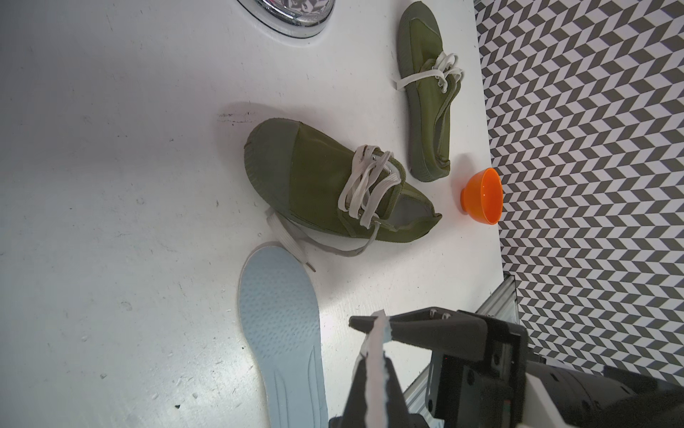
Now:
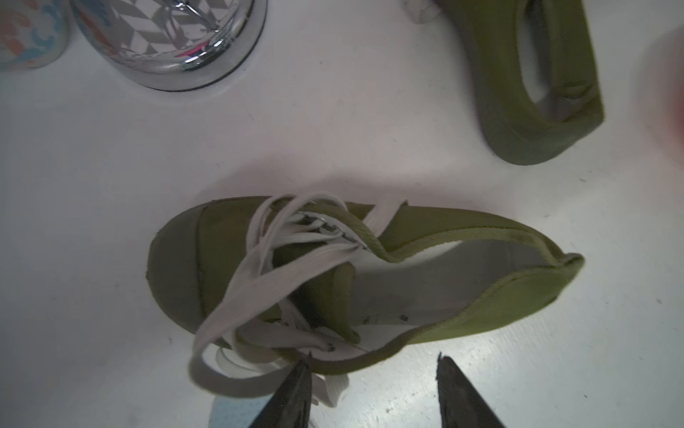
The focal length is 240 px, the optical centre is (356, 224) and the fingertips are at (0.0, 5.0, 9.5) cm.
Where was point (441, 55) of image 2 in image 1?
[399, 110]
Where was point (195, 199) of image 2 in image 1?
[259, 107]
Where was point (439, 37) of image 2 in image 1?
[400, 101]
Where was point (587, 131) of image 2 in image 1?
[441, 177]
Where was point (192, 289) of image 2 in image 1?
[286, 169]
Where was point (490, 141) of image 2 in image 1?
[411, 163]
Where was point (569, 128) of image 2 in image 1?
[440, 171]
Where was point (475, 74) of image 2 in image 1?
[414, 130]
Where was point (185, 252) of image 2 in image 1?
[287, 144]
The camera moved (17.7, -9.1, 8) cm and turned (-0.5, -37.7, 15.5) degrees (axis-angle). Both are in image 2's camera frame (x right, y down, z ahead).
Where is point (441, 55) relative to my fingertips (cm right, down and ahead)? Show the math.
Match in image 1: (399, 110)
Lens distortion: small
With the camera's turn undone = (399, 110) rotated by (0.5, 37.7, -15.5) degrees = (562, 26)
Parallax in x = 562 − 441 = 121 px
Pixels from centre = 562 − 356 = 206 px
Depth = (focal length × move right − pixels from centre × move ahead) ÷ parallax = (240 × 17.7 − 206 × 8) ÷ 121 = (4248 − 1648) ÷ 121 = 2600 ÷ 121 = 21.5 cm
Right of the camera ≈ 7.5 cm
Down from the camera ≈ -14.3 cm
Offset = (right, down, depth) − fingertips = (7.5, -14.3, 21.5) − (0.0, 5.0, 9.5) = (7.5, -19.3, 12.0) cm
Is that point where the fingertips would close? no
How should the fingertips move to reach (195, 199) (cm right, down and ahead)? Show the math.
Match in image 1: (259, 107)
Lens distortion: small
With the camera's turn undone = (259, 107) rotated by (0.5, 37.7, -15.5) degrees = (395, 120)
Parallax in x = 395 − 195 = 200 px
Pixels from centre = 395 − 356 = 39 px
Depth = (focal length × move right − pixels from centre × move ahead) ÷ parallax = (240 × 17.7 − 39 × 8) ÷ 200 = (4248 − 312) ÷ 200 = 3936 ÷ 200 = 19.7 cm
Right of the camera ≈ -13.4 cm
Down from the camera ≈ -2.0 cm
Offset = (right, down, depth) − fingertips = (-13.4, -2.0, 19.7) − (0.0, 5.0, 9.5) = (-13.4, -7.0, 10.2) cm
Is that point where the fingertips would close? no
